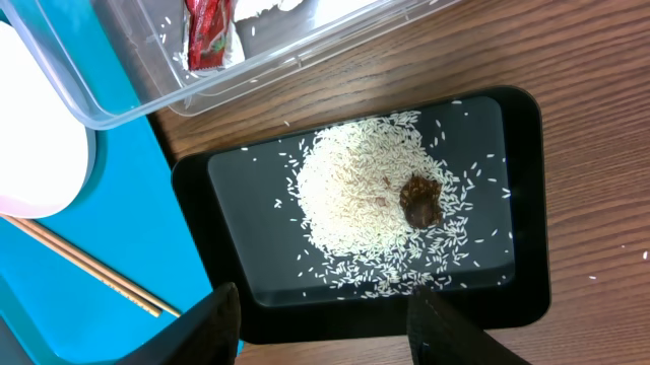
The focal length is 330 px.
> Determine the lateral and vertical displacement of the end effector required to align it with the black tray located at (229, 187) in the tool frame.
You'd move 8.6 centimeters left and 5.8 centimeters down.
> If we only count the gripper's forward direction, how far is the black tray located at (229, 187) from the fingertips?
That'd be 19.8 centimeters.
